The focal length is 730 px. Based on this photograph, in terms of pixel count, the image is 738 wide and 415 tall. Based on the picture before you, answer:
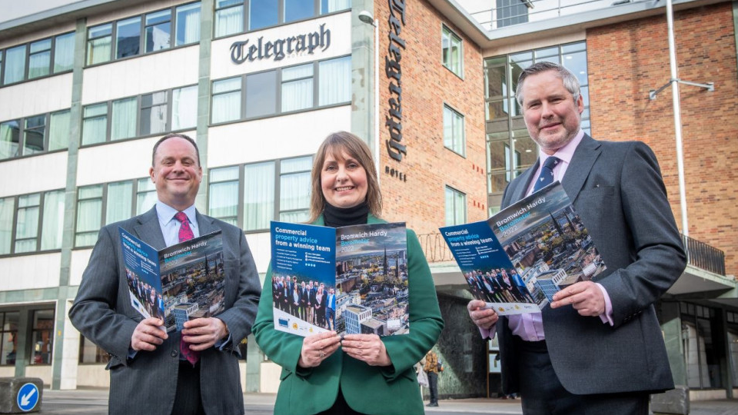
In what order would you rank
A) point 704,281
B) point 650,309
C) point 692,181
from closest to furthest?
point 650,309 < point 704,281 < point 692,181

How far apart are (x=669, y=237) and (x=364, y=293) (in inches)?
48.3

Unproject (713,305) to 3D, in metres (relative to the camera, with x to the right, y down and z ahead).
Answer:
(12.79, 3.64, 26.97)

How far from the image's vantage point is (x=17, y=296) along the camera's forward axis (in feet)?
89.7

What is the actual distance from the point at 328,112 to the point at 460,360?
9388 millimetres

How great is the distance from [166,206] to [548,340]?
7.30 ft

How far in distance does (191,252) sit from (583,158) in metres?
1.80

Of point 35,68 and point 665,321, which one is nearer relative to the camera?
point 665,321

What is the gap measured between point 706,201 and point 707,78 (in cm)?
438

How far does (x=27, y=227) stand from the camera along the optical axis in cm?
2782

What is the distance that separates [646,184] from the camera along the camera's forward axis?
293 cm

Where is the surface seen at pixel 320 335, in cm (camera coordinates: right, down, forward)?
(-20, 53, 301)

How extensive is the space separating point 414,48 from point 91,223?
13.2 m

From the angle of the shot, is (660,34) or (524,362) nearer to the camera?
(524,362)

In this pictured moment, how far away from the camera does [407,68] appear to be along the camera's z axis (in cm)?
2411

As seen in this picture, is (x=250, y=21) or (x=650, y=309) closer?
(x=650, y=309)

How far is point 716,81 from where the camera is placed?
25122mm

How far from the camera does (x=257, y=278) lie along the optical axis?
4299mm

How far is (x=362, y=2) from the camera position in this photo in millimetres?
22331

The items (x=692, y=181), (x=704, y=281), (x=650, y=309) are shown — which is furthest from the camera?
(x=692, y=181)

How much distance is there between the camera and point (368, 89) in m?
22.0

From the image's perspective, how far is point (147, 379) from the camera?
11.7ft

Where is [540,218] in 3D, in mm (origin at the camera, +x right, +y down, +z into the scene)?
(648, 42, 2742)
